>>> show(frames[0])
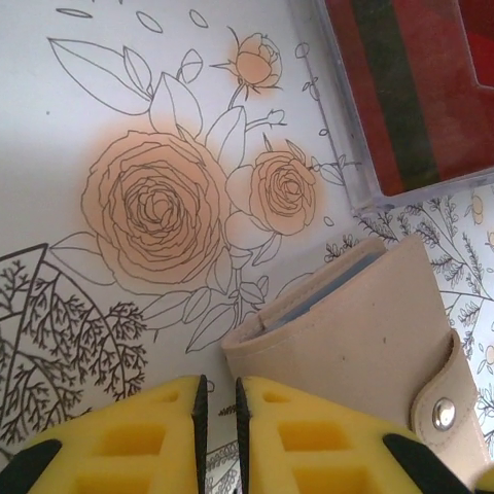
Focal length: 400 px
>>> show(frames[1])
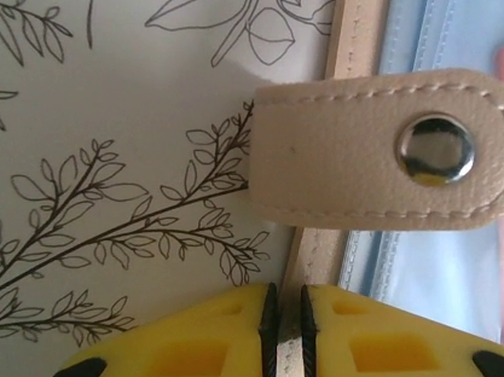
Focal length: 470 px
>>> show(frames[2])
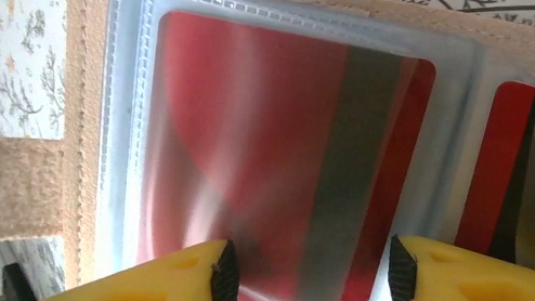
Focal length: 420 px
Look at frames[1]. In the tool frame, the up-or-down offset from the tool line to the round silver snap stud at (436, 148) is 4.6 centimeters up.
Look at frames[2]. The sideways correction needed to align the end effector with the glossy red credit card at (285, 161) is 0.6 centimeters left.
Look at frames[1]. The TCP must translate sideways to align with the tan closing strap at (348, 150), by 0.7 centimeters right.
